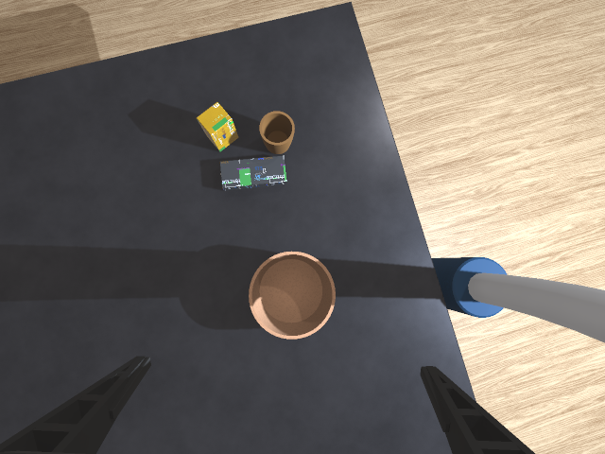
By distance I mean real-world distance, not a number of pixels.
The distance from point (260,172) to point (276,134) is 72 millimeters.
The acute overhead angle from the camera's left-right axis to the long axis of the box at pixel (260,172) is 7 deg.
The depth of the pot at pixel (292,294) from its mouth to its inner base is 69 millimeters.
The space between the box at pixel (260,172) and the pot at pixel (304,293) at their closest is 106 millimeters.
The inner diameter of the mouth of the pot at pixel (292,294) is 105 millimeters.
